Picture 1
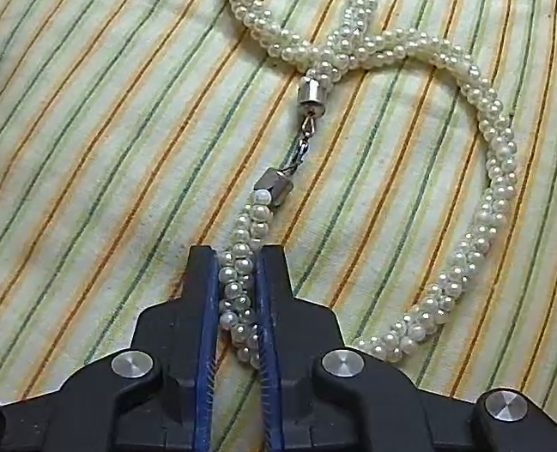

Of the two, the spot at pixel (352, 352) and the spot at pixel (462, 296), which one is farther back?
spot at pixel (462, 296)
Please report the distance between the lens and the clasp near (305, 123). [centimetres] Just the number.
13.7
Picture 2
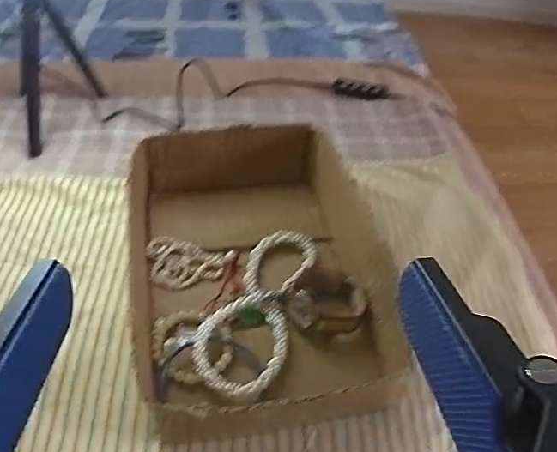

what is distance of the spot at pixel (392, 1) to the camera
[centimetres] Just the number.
173.4
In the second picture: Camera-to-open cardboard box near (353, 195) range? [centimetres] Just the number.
41.5
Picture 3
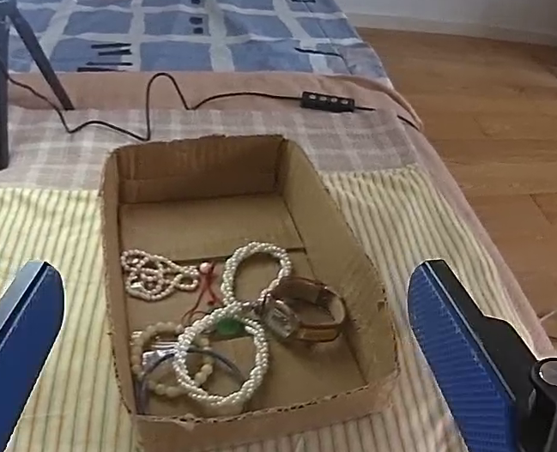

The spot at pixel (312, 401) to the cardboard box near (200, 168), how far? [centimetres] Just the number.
25.6
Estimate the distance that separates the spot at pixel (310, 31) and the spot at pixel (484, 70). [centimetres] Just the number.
98.8
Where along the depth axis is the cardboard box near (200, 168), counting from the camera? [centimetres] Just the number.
47.1
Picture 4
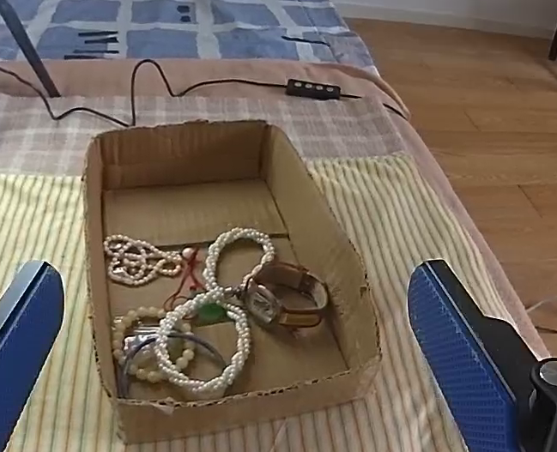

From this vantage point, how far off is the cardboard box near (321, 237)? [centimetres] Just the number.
40.5
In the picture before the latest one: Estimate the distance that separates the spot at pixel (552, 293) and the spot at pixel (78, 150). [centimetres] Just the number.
84.4
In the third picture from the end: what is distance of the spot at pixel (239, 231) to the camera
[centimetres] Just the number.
45.3
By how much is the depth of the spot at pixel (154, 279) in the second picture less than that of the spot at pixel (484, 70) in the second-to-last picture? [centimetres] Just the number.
123.3
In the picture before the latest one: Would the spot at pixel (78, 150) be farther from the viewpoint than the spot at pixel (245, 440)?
Yes.
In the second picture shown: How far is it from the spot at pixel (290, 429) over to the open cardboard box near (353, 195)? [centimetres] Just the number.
18.6
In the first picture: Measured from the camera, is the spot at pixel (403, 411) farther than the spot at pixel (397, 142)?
No.
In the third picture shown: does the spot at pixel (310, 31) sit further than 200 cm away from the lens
No.
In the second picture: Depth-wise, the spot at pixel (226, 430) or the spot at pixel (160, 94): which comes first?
spot at pixel (226, 430)
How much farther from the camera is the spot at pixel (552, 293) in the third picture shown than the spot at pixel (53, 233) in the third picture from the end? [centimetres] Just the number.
46.1
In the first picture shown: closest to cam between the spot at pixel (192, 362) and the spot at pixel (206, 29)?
spot at pixel (192, 362)
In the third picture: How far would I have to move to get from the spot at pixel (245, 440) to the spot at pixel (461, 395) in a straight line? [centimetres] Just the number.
24.9
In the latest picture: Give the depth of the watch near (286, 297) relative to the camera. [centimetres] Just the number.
40.1
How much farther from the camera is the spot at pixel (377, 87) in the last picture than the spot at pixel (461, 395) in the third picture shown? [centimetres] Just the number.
61.7
